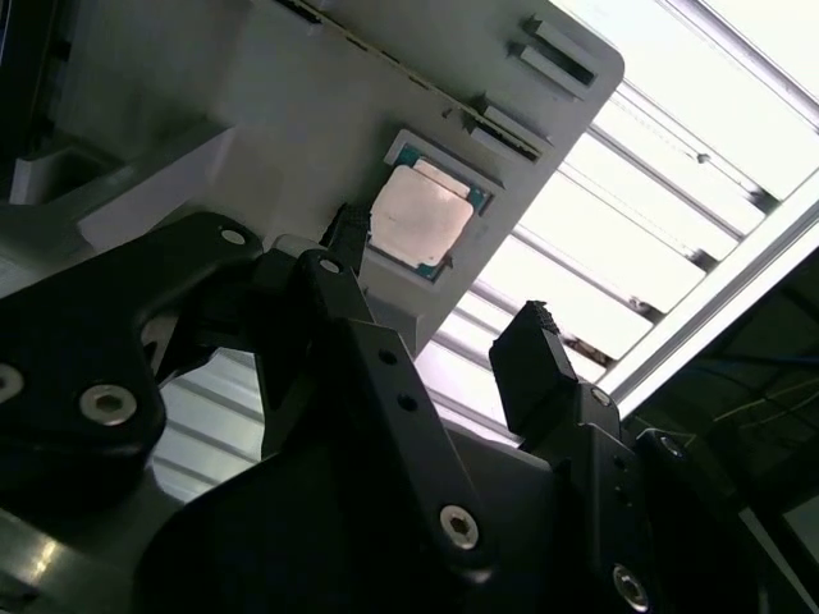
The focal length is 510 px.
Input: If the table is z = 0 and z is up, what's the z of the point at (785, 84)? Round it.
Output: 0 cm
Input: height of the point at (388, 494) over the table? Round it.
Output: 20 cm
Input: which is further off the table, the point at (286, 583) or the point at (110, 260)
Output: the point at (286, 583)
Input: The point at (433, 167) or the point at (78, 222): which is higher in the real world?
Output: the point at (78, 222)
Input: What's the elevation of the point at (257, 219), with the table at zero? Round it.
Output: 0 cm
